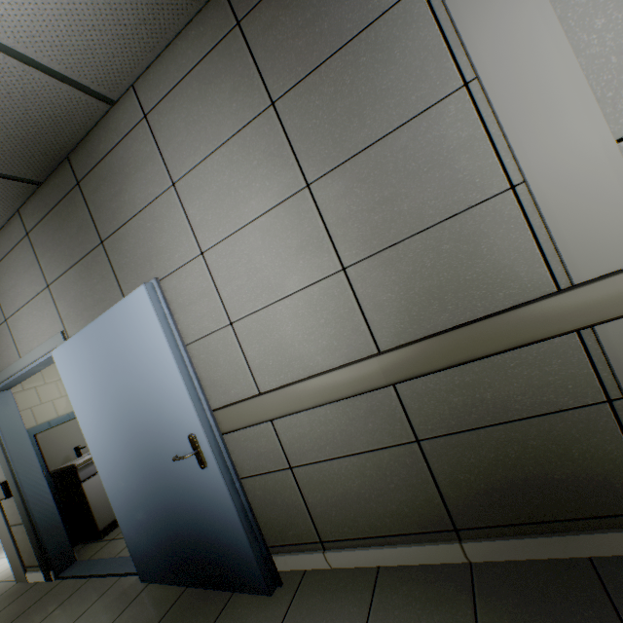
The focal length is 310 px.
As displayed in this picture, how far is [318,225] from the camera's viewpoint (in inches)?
65.8

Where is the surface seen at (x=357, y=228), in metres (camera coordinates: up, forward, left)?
(0.43, 1.59, -0.24)

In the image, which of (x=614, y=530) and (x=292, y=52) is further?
(x=292, y=52)

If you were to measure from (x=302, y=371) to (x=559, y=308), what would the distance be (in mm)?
1258

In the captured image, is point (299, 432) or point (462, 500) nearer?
point (462, 500)

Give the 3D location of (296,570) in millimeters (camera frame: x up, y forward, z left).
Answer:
(-1665, 1999, 97)

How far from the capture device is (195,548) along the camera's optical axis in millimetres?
2119

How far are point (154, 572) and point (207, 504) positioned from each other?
107cm

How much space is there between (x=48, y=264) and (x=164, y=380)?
1664 mm

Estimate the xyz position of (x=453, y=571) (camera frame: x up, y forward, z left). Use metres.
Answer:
(-1.31, 1.56, -0.71)

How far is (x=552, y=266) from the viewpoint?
4.28 feet

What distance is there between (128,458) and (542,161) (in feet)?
10.0

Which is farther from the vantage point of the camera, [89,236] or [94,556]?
[94,556]

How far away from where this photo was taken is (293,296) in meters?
1.79

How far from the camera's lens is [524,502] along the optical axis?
1464mm

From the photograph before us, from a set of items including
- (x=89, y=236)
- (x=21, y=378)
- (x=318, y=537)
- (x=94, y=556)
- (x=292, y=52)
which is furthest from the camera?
(x=94, y=556)

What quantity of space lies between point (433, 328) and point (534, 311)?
411 millimetres

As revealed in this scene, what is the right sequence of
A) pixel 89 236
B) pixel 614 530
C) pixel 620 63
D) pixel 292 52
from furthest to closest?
pixel 89 236
pixel 292 52
pixel 614 530
pixel 620 63

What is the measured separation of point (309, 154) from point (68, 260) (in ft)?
7.14

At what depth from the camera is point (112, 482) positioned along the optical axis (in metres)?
2.49

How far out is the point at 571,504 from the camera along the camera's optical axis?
139 centimetres

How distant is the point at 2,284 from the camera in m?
2.94

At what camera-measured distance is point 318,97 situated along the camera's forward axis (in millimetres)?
1585
